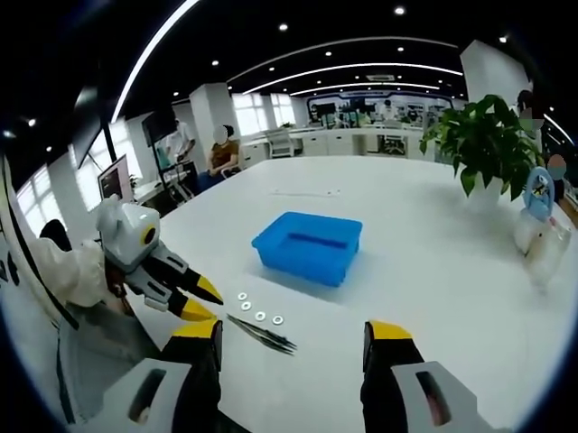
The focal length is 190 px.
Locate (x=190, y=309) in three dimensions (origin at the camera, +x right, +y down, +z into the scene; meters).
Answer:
(-0.125, 0.101, 0.196)

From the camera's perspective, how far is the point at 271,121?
17.296ft

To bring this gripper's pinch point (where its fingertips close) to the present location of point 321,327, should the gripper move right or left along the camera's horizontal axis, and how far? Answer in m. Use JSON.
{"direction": "right", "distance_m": 0.035}

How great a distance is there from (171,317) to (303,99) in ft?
21.963

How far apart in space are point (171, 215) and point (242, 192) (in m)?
0.344

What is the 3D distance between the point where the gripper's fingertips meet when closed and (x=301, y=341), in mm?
123

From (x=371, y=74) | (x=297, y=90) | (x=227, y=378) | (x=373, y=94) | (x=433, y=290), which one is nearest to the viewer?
(x=227, y=378)

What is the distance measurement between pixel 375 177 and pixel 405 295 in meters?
0.529

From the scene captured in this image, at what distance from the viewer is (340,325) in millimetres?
223

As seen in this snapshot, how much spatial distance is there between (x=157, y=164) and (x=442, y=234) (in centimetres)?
219.9

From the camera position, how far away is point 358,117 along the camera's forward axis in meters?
4.147

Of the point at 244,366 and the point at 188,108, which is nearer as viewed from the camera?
the point at 244,366

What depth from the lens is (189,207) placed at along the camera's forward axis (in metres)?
0.752

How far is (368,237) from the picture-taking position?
1.205 feet

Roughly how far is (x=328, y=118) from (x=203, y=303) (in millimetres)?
5240

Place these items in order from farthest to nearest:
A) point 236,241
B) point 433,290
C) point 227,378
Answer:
point 236,241 > point 433,290 > point 227,378

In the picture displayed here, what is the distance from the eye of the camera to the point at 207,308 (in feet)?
0.922

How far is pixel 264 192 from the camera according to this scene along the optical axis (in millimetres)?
691

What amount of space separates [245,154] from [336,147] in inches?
67.55

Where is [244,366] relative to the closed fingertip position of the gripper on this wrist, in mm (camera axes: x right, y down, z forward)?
(-64, 115, 65)

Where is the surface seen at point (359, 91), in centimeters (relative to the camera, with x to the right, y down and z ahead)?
(199.4, -401.3, 427.1)

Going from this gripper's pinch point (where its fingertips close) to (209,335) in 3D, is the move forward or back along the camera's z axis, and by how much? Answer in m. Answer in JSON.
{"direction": "back", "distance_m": 0.046}

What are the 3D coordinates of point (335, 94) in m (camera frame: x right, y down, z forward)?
(1.332, -4.096, 4.664)

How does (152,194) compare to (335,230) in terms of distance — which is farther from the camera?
(152,194)

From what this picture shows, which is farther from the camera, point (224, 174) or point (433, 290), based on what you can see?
point (224, 174)

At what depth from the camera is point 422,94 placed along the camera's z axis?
3355 mm

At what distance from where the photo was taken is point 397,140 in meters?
3.647
